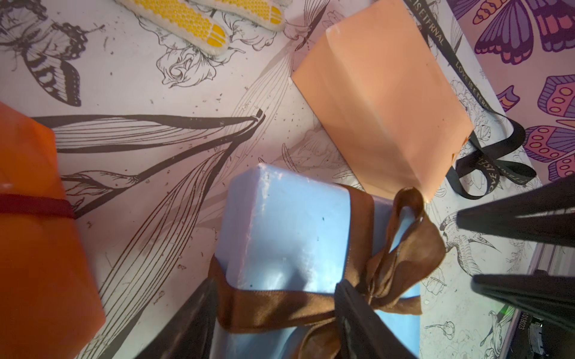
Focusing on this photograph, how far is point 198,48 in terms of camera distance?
188 millimetres

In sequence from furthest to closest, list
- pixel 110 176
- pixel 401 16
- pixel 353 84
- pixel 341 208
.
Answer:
pixel 401 16
pixel 353 84
pixel 110 176
pixel 341 208

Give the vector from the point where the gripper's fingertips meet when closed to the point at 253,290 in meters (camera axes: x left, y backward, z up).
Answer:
(0.011, -0.001, 0.000)

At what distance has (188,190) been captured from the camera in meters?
0.166

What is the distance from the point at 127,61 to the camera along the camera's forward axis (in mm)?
164

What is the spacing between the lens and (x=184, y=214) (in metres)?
0.162

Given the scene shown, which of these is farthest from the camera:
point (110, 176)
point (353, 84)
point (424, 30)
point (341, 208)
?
point (424, 30)

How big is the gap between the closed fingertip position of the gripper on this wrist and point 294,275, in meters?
0.013

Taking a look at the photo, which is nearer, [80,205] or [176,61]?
[80,205]

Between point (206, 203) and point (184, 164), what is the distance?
3.5 cm

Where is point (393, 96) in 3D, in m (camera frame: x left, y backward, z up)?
(-0.105, -0.183, 0.068)

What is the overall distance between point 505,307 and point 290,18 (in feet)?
1.596

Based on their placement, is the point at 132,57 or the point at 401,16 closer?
the point at 132,57

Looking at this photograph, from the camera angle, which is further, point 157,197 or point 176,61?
point 176,61

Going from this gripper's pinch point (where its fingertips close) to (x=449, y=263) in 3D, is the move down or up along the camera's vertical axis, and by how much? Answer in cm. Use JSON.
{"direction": "down", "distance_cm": 6.0}

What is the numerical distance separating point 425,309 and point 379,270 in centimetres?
20.3

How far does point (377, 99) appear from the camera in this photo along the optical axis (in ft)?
0.574

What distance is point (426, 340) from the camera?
23.6cm

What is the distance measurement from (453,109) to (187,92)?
0.895ft

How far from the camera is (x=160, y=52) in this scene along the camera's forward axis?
0.571ft

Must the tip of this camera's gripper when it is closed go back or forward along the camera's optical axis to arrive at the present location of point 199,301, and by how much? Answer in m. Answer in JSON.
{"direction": "back", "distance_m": 0.020}

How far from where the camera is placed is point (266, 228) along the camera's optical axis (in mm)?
103

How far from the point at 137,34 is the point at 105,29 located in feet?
0.071

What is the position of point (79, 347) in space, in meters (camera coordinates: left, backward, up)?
(0.109, -0.110, -0.089)

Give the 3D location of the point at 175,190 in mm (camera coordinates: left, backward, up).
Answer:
(82, -163, -11)

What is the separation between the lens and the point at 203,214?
0.167 metres

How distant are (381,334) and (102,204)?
0.180 meters
